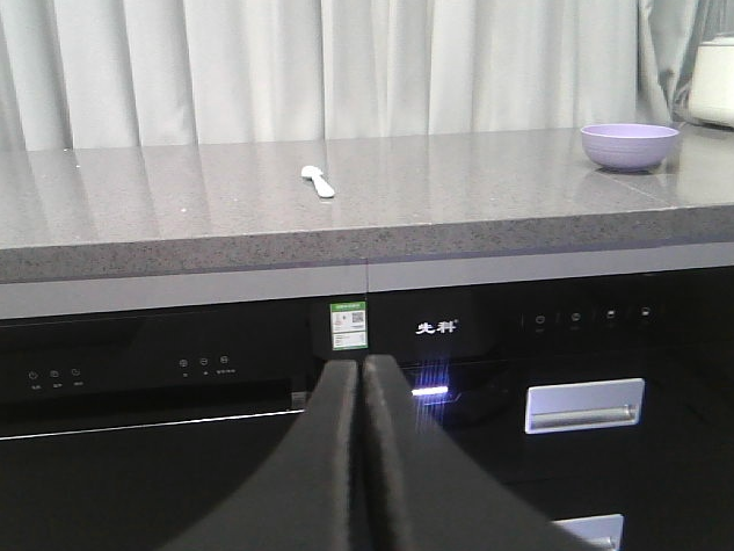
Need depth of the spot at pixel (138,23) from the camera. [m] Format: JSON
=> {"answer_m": 1.119}
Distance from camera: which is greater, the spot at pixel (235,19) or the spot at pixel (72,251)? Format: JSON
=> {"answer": "spot at pixel (235,19)"}
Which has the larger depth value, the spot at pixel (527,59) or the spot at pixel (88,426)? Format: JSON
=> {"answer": "spot at pixel (527,59)"}
